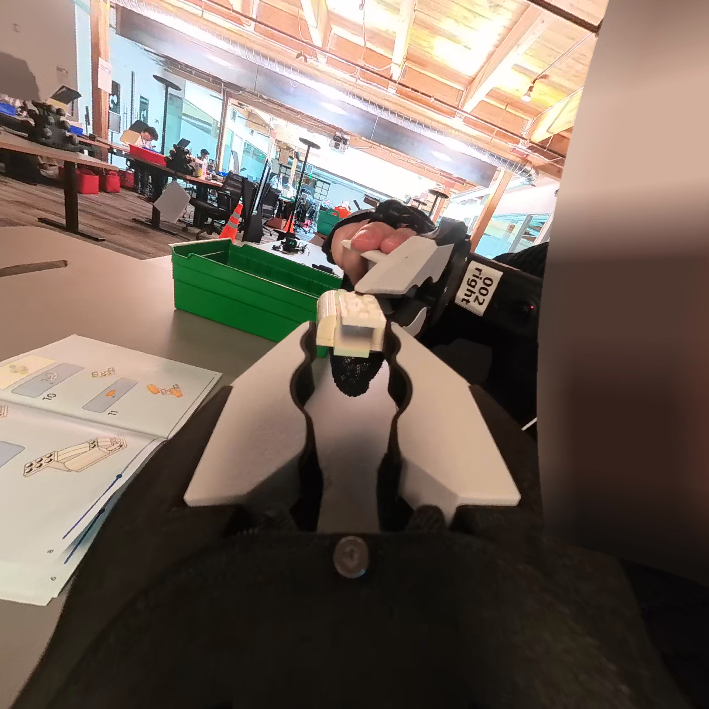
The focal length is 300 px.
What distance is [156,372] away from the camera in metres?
0.342

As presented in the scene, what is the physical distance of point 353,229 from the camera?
21.1 cm

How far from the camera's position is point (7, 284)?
15.52 inches

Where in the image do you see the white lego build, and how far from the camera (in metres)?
(351,326), 0.123 metres

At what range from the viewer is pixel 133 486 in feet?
0.213

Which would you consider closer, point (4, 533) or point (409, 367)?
point (409, 367)

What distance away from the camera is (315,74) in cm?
460.2

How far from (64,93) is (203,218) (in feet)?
6.020

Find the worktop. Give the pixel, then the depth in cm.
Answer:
(96, 295), 44.7 cm

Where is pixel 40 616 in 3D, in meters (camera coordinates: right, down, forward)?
(-0.162, 0.135, 0.153)

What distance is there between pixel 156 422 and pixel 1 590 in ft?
0.448

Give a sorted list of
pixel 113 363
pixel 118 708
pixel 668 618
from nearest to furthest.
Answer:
pixel 118 708, pixel 668 618, pixel 113 363

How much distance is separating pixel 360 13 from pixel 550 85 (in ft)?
8.967

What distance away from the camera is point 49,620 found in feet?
0.501

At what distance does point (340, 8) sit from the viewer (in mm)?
4069

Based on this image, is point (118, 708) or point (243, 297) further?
point (243, 297)

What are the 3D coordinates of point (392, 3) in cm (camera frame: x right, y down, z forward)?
(46.7, -429.0, 363.6)

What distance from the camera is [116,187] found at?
15.672ft

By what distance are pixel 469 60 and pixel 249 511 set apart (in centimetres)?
597.9
